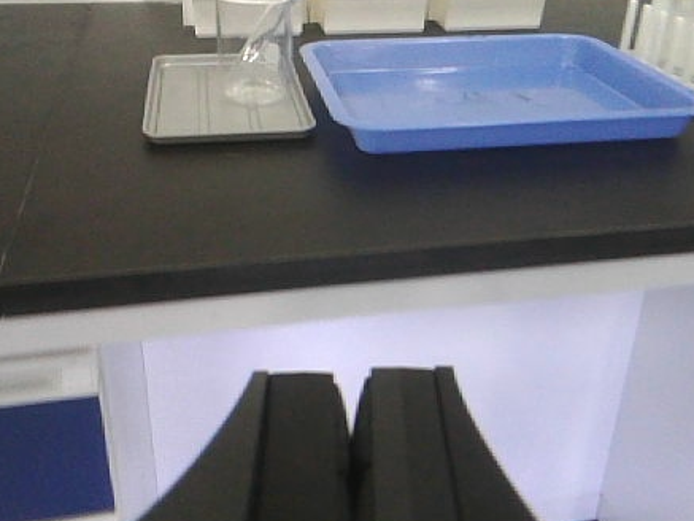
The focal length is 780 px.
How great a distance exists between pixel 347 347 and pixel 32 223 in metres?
0.543

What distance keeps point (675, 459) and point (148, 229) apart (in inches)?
32.18

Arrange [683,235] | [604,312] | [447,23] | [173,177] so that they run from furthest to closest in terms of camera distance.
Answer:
[604,312], [447,23], [173,177], [683,235]

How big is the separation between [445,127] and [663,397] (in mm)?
620

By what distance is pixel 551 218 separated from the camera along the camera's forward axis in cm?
54.3

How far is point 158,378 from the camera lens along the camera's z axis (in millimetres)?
963

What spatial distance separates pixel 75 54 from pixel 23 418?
482mm

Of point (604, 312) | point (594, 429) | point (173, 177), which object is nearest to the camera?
point (173, 177)

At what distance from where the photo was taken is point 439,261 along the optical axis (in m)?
0.511

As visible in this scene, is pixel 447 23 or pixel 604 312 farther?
pixel 604 312

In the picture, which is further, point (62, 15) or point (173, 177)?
point (62, 15)

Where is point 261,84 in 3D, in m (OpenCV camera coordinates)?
(-0.081, -0.165, 0.727)

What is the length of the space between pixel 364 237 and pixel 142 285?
0.474 feet

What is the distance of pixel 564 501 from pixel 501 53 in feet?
2.440

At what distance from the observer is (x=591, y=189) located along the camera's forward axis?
0.587 metres

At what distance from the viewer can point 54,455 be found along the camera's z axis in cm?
54.3

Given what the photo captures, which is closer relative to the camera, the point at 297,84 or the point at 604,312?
the point at 297,84

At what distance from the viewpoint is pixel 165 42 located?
91.5cm

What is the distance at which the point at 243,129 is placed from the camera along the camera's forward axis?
66.3cm

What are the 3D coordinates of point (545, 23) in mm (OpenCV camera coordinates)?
(270, -325, 1055)

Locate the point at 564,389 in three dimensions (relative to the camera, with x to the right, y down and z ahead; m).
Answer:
(0.310, 0.184, 1.124)

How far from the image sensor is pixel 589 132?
0.650m

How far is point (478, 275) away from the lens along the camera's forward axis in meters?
0.527
